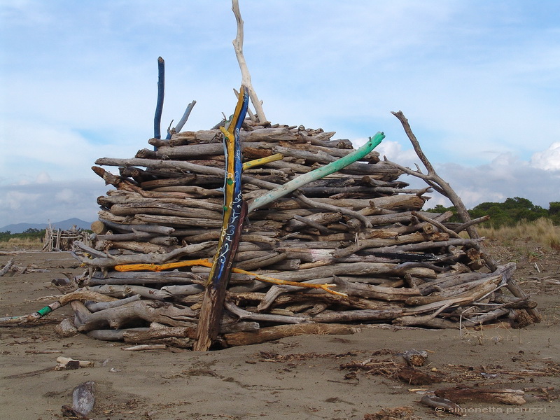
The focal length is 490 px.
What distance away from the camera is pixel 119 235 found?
6.98m

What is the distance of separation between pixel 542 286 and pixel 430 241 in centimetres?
383

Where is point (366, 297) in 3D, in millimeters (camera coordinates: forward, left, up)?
(6184, -1094, -1112)

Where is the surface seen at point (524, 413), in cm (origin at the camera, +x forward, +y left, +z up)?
(326, -163, -136)

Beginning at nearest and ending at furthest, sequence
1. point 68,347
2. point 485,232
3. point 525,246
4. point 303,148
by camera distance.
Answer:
1. point 68,347
2. point 303,148
3. point 525,246
4. point 485,232

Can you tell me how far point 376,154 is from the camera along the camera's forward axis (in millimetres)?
7348

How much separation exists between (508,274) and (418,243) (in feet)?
4.45

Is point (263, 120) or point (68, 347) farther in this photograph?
point (263, 120)

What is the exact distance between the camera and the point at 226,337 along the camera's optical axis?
5.80 meters

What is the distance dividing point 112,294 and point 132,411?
332cm

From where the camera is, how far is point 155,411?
3.51 metres

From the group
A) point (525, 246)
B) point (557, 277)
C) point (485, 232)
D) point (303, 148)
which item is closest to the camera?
point (303, 148)

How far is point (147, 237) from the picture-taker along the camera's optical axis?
673 centimetres

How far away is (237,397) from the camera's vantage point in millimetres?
3764

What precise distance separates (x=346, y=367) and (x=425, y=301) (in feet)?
7.47

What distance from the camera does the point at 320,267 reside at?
20.5 ft

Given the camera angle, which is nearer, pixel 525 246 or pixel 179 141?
pixel 179 141

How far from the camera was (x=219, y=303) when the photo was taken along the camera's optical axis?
581 cm

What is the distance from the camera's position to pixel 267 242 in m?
6.16

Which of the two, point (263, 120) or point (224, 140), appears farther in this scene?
point (263, 120)

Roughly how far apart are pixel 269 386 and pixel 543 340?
130 inches

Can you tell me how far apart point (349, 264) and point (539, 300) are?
12.8 ft

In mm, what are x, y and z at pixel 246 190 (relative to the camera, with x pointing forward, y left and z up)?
(6625, 460, 270)
